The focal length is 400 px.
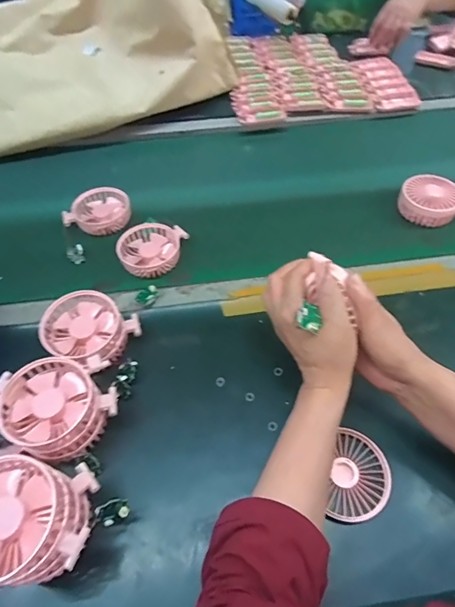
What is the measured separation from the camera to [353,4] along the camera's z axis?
1051 mm

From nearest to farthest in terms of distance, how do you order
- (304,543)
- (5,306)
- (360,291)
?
(304,543) → (360,291) → (5,306)

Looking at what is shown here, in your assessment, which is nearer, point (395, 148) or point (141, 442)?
point (141, 442)

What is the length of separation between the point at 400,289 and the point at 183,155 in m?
0.484

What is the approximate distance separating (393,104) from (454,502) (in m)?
0.754

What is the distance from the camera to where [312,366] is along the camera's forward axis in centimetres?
37.3

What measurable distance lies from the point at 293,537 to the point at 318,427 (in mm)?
92

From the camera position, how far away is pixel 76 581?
371 mm

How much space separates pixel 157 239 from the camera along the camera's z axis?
61.1cm

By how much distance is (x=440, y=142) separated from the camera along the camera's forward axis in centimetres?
80.3

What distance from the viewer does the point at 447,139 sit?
804 mm

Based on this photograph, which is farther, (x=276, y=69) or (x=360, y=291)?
(x=276, y=69)

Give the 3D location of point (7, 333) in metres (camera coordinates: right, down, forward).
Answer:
(-0.291, 0.039, 0.523)

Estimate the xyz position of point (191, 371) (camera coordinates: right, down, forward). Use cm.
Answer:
(-4.4, 8.3, 48.6)

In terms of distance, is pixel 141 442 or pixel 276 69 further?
pixel 276 69

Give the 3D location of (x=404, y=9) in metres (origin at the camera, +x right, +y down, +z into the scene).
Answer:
(0.410, -0.682, 0.919)

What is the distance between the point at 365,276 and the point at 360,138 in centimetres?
39.1

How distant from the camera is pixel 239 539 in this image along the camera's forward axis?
0.313 metres

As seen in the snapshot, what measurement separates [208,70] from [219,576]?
2.811ft

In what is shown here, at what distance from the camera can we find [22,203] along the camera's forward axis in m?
0.708

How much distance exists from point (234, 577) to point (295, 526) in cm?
5.9

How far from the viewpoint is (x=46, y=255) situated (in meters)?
0.625

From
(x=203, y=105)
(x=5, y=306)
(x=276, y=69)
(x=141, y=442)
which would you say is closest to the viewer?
(x=141, y=442)
